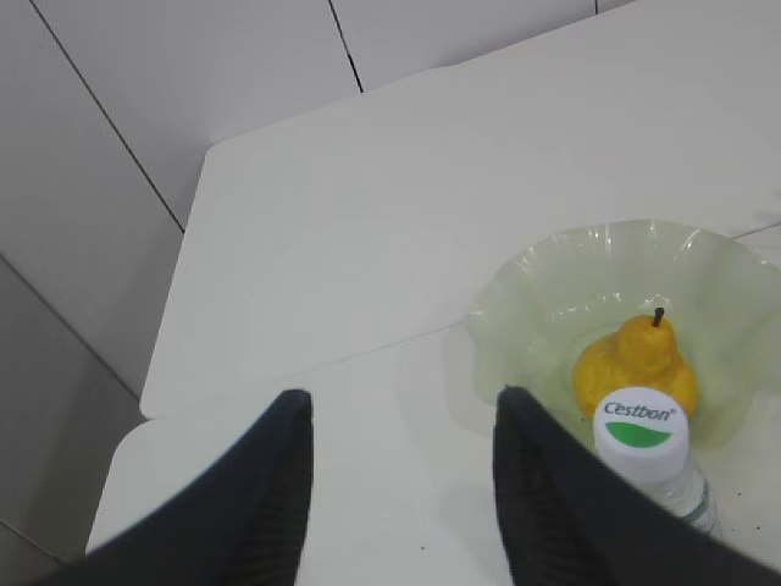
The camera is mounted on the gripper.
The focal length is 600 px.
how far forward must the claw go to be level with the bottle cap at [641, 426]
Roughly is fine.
That'd be 8cm.
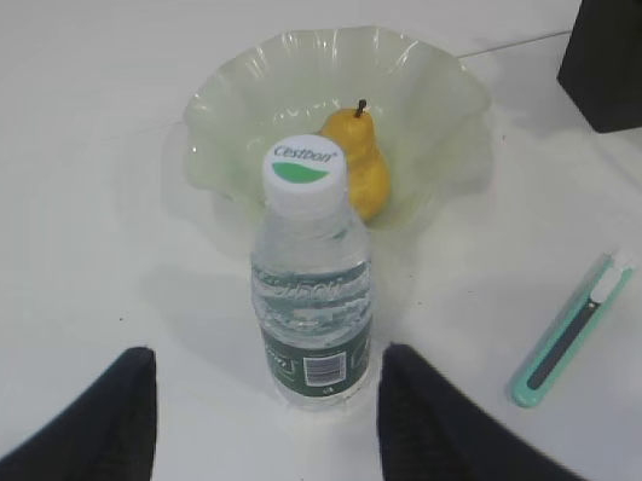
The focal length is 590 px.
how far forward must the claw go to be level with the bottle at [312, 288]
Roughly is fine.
That'd be 12cm.
